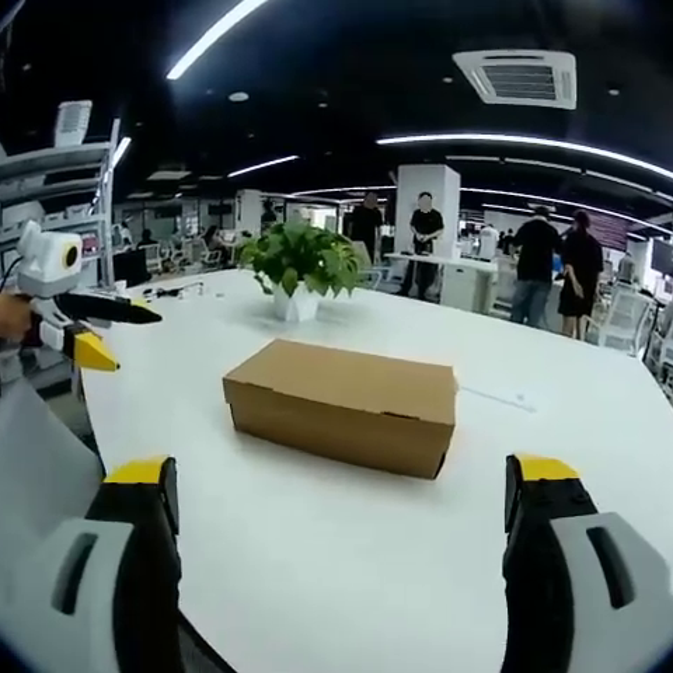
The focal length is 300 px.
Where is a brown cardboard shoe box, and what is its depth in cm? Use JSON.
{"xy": [362, 410], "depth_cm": 31.9}
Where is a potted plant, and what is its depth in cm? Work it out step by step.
Pixel: (300, 260)
Edge pixels: (277, 225), (323, 295)
Apparent size = sqrt((323 - 277)^2 + (295 - 225)^2) = 84 px
Real size ≈ 24.0 cm
Distance = focal length * real size / apparent size = 300 * 24.0 / 84 = 85.7 cm
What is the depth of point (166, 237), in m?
5.461
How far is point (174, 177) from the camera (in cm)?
505.2
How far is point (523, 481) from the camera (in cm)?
7.7
